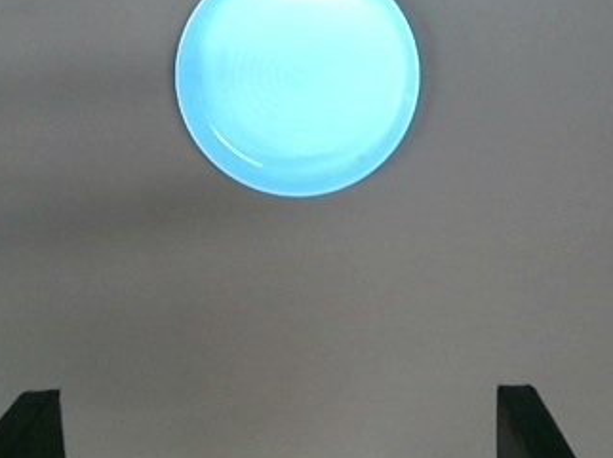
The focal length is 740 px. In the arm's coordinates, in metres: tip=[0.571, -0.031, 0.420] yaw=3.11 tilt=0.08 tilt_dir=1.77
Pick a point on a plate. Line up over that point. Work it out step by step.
Plate: pixel (297, 75)
Spot straight below the gripper: (298, 106)
Error right in the picture ≈ -0.001 m
Error up in the picture ≈ 0.024 m
Picture right, in the arm's axes = (cos(yaw), sin(yaw)) = (cos(3.11), sin(3.11)) = (-1.000, 0.032)
Picture up, in the arm's axes = (-sin(yaw), cos(yaw)) = (-0.032, -1.000)
Move = error right × picture right + error up × picture up = -0.001 × (-1.000, 0.032) + 0.024 × (-0.032, -1.000) = (0.000, -0.024) m
New position = tip + move = (0.571, -0.031) + (0.000, -0.024) = (0.571, -0.055) m
Length of the move = √(0.000² + (-0.024)²) = 0.024 m
Lined up before the move (within 0.02 m)? 0.024 ≥ 0.02, so no
